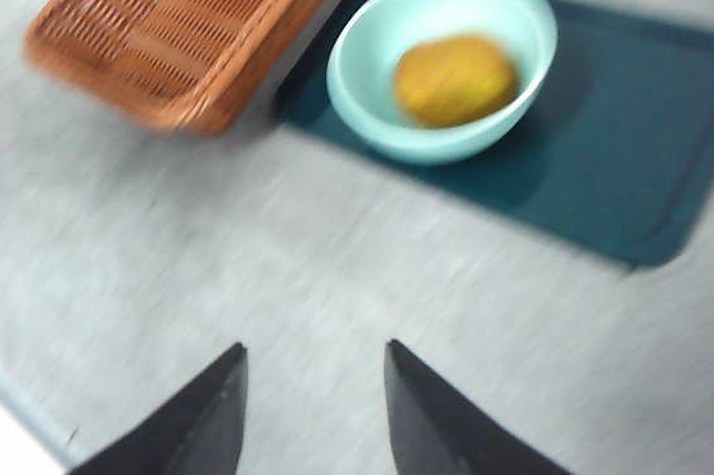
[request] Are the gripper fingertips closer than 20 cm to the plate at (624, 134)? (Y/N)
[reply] N.
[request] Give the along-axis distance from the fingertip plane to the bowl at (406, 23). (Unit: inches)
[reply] Looks like 11.2 in.
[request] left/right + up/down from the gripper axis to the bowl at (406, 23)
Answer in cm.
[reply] The in-plane displacement from the gripper axis to the bowl at (406, 23) amounts to 5.9 cm right and 5.6 cm up.
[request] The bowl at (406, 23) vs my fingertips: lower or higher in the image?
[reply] In the image, the bowl at (406, 23) appears higher than the fingertips.
